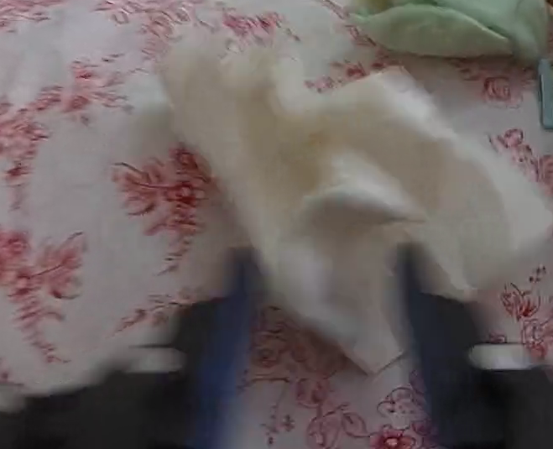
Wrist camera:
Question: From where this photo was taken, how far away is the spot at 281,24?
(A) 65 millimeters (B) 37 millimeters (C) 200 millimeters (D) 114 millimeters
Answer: C

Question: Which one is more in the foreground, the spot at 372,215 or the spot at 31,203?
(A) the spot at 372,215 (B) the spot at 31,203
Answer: A

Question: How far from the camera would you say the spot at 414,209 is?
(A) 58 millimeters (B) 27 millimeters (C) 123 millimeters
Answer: C

